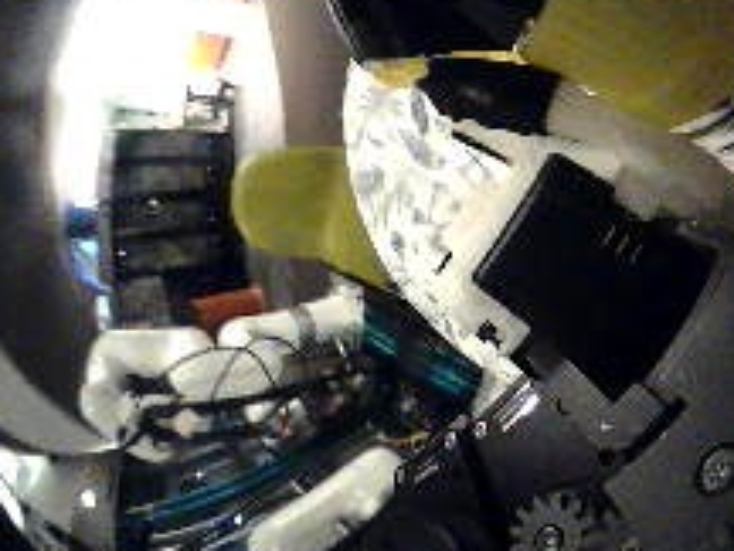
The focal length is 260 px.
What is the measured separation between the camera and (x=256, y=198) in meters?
0.925

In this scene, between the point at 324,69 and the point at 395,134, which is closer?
the point at 395,134

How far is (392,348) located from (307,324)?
0.208 metres

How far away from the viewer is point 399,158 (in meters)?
0.412

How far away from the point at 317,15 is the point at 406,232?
2.789 metres

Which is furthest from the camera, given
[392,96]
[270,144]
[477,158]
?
[270,144]

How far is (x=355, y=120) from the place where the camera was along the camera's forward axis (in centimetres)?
47.3

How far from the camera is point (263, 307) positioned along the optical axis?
297.7cm

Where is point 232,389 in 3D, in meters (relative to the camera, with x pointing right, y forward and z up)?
(-0.235, 0.413, -0.202)

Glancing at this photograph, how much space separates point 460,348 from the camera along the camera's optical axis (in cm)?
39.8

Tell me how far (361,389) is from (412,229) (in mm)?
536

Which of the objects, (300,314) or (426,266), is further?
(300,314)

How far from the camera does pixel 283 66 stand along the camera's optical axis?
2263 mm

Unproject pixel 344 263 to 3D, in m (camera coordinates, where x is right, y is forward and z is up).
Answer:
(-0.094, 1.095, 0.049)

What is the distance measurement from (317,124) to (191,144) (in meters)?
2.169

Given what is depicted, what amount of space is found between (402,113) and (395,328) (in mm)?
449

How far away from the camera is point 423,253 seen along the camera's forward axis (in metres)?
0.416

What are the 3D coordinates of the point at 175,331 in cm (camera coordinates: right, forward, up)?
(-35.9, 42.2, -11.3)

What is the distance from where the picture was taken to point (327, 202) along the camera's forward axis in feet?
3.448

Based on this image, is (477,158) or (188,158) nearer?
(477,158)

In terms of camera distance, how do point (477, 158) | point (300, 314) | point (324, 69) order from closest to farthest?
1. point (477, 158)
2. point (300, 314)
3. point (324, 69)

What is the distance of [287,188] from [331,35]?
1822mm

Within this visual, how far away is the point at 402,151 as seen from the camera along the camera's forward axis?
404mm
